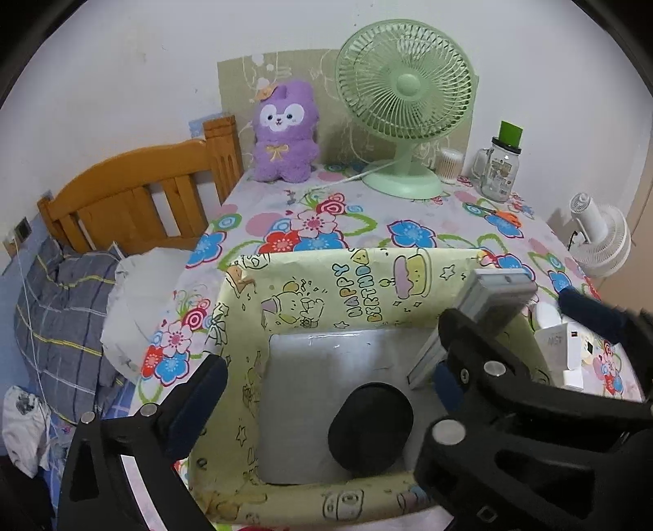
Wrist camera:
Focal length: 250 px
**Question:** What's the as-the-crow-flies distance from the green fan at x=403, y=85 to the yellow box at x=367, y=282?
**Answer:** About 292 millimeters apart.

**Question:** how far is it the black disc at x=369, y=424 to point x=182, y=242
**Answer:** About 727 millimeters, straight-line.

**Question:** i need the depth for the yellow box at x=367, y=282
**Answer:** It's 185 millimeters away.

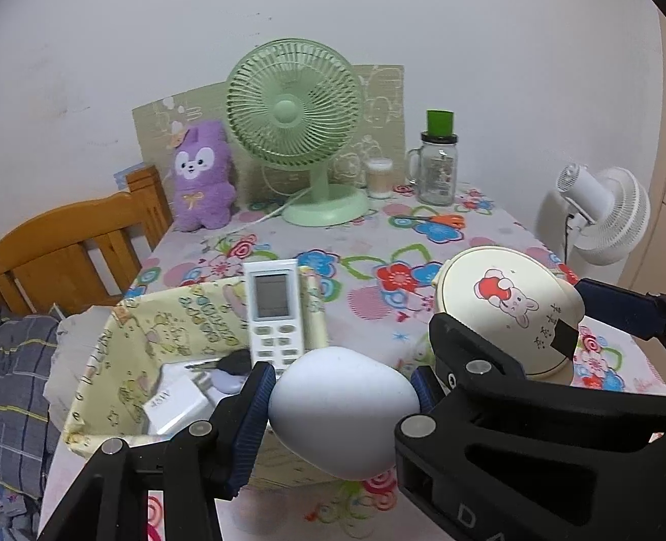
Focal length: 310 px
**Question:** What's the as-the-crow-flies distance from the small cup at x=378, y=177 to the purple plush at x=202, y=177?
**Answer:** About 352 millimeters apart.

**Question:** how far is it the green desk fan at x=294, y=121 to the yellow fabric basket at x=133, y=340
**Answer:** About 348 millimeters, straight-line.

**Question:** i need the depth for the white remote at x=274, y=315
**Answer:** It's 247 millimeters away.

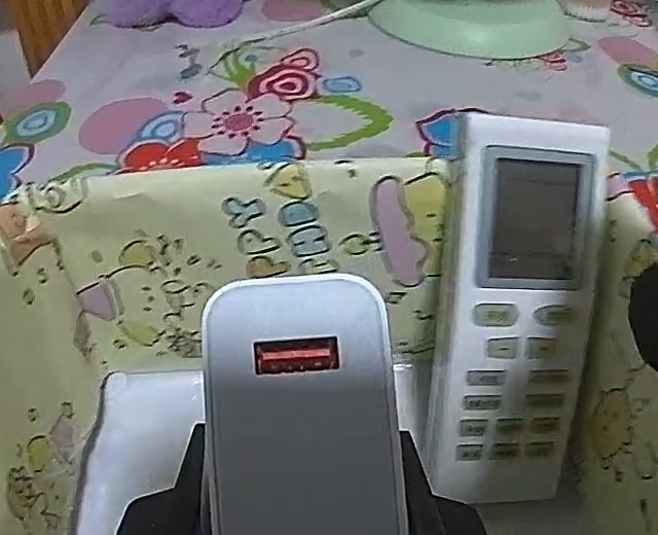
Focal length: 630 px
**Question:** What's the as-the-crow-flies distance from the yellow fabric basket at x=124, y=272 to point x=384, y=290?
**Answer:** About 86 millimeters apart.

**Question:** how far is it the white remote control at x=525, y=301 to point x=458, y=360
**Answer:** About 26 millimeters, straight-line.

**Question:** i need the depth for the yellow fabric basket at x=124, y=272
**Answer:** It's 200 millimeters away.

